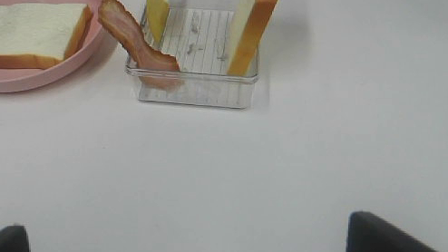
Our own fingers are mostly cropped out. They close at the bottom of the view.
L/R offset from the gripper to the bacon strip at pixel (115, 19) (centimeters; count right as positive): -5.6
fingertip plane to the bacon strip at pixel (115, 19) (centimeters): 34.8
